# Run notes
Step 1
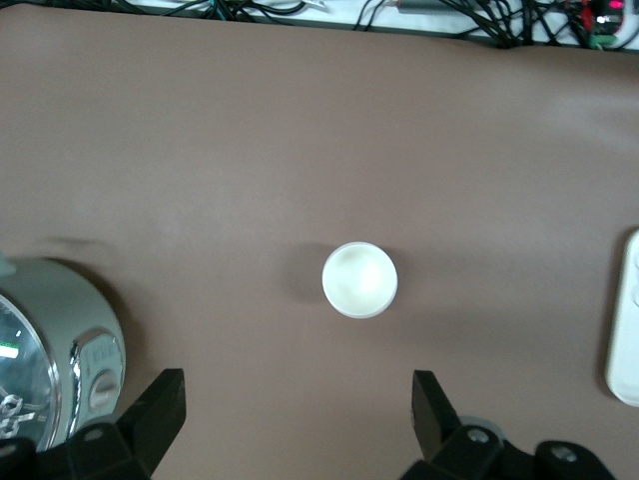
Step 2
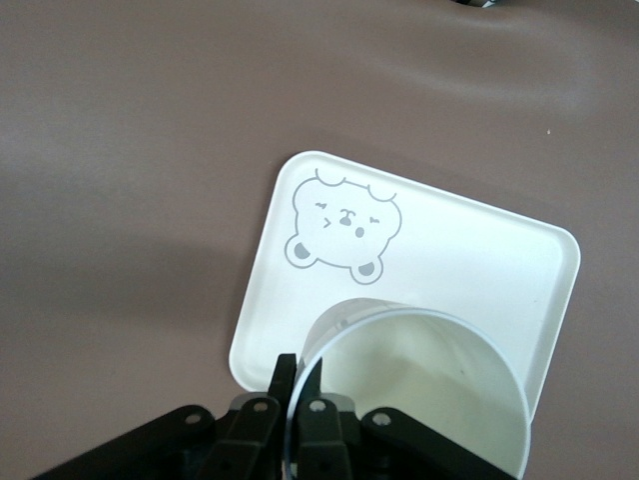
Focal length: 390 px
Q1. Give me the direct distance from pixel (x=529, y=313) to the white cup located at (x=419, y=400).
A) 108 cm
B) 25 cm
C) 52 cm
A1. B

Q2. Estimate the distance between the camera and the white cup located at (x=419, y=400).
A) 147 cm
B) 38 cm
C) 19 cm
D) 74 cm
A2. C

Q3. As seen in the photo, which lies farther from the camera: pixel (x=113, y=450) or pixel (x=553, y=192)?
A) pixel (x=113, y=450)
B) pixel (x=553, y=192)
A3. B

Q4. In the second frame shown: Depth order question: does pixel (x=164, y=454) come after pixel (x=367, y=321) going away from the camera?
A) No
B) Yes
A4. A

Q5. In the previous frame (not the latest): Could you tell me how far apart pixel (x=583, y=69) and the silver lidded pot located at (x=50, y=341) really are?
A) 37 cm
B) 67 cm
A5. B

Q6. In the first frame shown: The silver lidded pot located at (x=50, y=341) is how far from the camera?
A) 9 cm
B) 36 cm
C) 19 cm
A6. B

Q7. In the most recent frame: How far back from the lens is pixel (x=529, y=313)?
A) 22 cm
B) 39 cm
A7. B

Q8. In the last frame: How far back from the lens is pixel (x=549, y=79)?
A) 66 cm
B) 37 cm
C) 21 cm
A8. B

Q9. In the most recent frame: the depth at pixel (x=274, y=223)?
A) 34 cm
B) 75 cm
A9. A

